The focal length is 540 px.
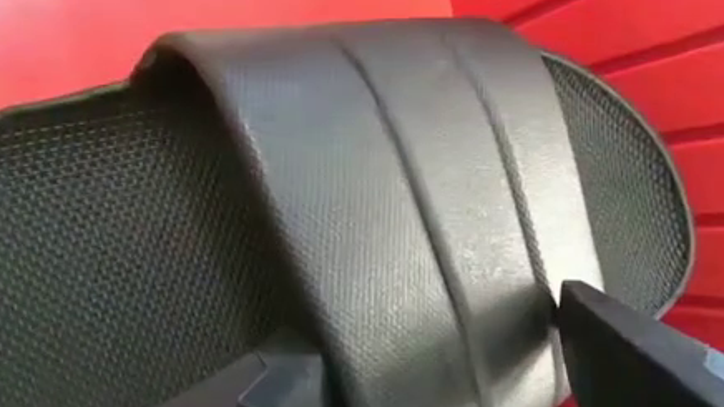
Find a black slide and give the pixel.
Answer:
(374, 245)

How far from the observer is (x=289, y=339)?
0.079m

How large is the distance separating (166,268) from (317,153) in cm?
4.1

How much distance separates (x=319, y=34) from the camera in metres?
0.109

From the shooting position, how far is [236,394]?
0.063 meters

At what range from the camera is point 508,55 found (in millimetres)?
120

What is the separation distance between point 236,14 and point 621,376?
0.184 m

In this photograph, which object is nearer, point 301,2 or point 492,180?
point 492,180

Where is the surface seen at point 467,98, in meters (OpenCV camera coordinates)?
(0.022, -0.022, 0.111)

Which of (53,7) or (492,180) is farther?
(53,7)

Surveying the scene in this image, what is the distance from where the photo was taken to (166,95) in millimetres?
113

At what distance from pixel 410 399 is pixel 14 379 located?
74mm

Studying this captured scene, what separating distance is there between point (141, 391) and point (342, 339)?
2.00 inches

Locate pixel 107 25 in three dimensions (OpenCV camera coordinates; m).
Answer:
(-0.082, -0.058, 0.185)

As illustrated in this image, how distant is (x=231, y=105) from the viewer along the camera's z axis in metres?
0.095

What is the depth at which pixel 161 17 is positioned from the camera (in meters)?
0.194

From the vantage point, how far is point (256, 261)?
0.113 m
